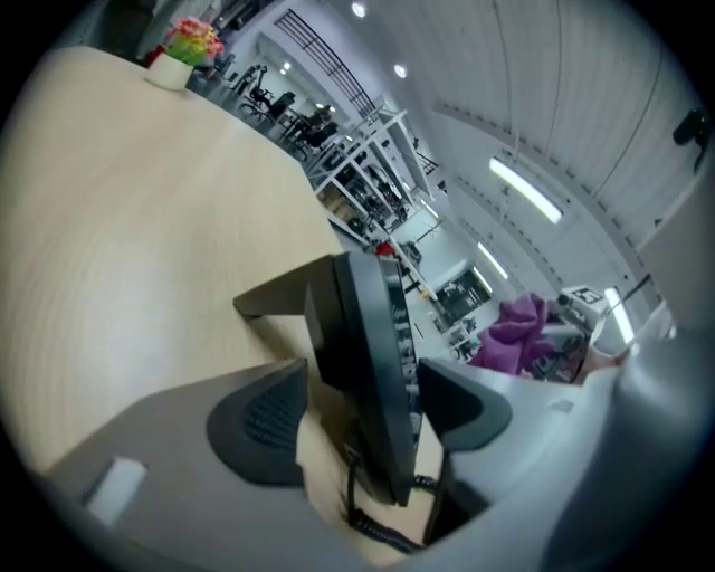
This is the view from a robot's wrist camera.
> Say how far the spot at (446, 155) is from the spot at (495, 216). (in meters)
1.58
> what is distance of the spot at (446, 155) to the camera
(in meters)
2.73
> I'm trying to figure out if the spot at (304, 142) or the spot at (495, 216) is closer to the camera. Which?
spot at (495, 216)
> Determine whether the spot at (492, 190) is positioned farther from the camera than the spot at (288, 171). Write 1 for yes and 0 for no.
1
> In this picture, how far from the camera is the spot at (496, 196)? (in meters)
2.43
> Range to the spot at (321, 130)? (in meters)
3.21
